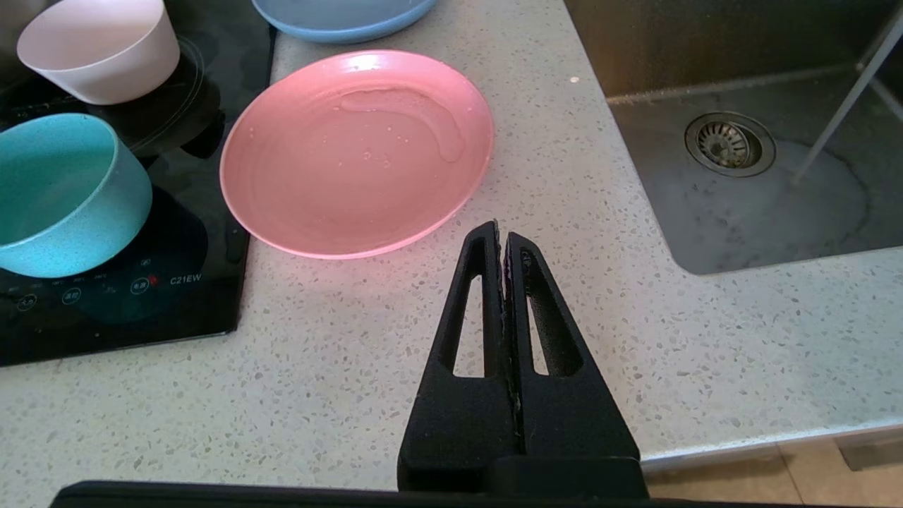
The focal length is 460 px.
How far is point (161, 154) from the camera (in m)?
0.385
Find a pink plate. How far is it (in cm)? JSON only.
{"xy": [356, 151], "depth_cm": 37.0}
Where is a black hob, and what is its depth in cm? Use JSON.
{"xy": [106, 310], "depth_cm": 31.1}
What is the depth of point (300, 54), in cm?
43.8
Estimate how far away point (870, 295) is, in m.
0.272
